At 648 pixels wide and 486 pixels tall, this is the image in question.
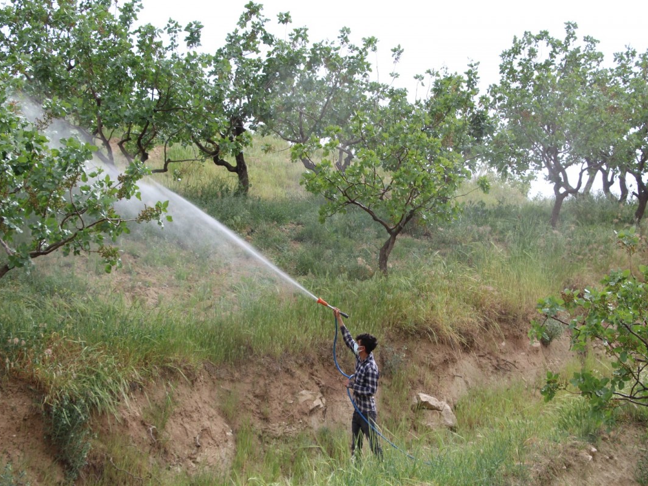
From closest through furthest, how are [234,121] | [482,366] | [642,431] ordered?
[642,431] → [482,366] → [234,121]

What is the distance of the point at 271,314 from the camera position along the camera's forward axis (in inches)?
349

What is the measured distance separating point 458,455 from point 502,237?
25.7ft

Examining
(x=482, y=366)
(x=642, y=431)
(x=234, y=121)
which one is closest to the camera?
(x=642, y=431)

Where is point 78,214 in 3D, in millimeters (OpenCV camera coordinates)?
(-2804, -323, 6812)

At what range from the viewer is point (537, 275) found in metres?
11.2

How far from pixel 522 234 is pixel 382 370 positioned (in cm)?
643

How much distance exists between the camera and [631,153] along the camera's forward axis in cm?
1518

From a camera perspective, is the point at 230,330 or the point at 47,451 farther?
the point at 230,330

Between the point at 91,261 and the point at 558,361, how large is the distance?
27.0ft

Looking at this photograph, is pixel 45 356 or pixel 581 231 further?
pixel 581 231

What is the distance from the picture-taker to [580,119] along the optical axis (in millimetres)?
14322

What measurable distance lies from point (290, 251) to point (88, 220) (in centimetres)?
373

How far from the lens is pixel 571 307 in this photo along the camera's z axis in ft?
19.9

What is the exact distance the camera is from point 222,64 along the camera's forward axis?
12.5m

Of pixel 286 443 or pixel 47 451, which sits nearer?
pixel 47 451

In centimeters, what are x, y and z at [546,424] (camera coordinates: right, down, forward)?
(287, 235, 757)

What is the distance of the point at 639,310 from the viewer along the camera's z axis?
5.88 meters

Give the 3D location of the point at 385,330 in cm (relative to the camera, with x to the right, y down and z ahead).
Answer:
(97, 139, 935)

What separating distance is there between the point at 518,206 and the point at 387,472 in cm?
1178

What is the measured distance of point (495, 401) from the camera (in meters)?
9.07

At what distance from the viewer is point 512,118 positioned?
51.7 feet

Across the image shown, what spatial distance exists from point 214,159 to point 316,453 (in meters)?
7.94
